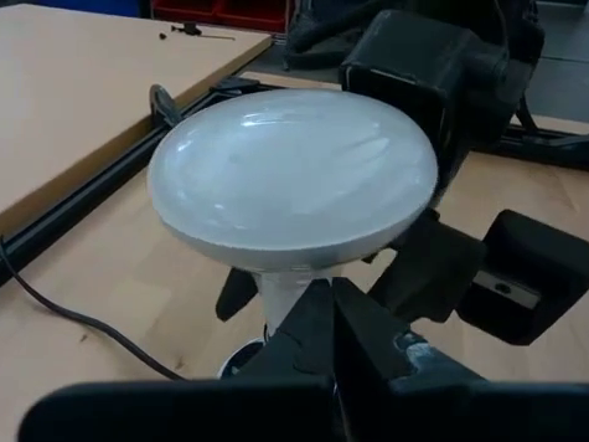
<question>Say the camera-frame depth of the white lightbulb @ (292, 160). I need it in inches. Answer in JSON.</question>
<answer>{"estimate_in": 4.7}</answer>
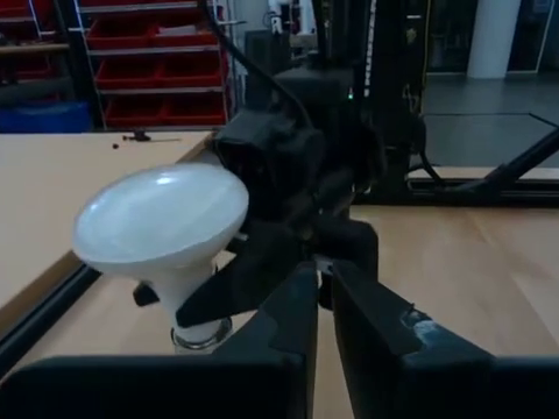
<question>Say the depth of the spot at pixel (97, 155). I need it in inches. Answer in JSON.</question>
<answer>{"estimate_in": 35.5}</answer>
